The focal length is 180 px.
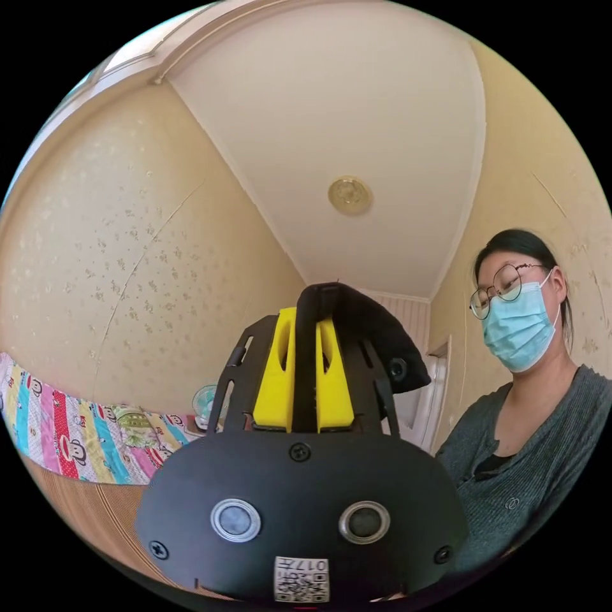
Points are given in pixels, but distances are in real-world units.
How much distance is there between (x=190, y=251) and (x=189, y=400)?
1.281m

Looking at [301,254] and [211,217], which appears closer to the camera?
[211,217]

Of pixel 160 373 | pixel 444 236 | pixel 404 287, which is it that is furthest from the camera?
pixel 404 287

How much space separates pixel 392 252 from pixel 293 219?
4.027 ft

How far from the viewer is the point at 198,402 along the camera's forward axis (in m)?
1.171

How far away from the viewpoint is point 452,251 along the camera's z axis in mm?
1563

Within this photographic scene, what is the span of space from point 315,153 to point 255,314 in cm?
175.9

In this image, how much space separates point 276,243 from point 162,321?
1.676 m

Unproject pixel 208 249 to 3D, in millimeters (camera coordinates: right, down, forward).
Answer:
(-884, -550, 1371)

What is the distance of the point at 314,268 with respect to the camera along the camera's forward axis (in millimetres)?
2603

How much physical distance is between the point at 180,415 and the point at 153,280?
3.727 ft

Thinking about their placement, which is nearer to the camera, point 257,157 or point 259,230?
point 257,157

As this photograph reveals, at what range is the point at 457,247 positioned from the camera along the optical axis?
150.2 centimetres

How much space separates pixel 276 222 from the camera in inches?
79.83

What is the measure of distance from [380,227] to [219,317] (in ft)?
6.136

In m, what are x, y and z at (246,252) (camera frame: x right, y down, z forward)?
(-0.673, -0.640, 1.797)

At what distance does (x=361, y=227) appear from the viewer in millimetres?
1779

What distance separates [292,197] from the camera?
167.8cm

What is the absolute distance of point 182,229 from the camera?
111.6 cm

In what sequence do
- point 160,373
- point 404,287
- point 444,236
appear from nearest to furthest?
point 160,373, point 444,236, point 404,287

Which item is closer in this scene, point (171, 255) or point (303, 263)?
point (171, 255)

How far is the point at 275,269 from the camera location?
7.502 ft

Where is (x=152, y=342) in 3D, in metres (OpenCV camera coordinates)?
(-1.138, 0.219, 0.998)
